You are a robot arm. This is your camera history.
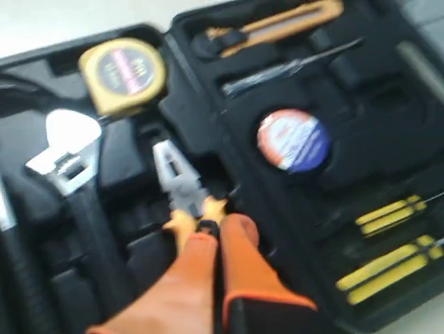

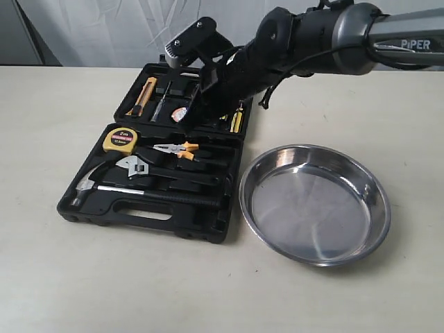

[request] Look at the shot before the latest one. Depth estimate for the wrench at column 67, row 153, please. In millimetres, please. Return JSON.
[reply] {"estimate_mm": 228}
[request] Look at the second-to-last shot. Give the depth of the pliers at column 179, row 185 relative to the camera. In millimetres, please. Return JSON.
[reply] {"estimate_mm": 237}
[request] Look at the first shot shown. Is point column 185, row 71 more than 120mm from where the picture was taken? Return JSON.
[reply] {"estimate": true}
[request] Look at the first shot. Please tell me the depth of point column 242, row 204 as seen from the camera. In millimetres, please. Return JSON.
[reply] {"estimate_mm": 228}
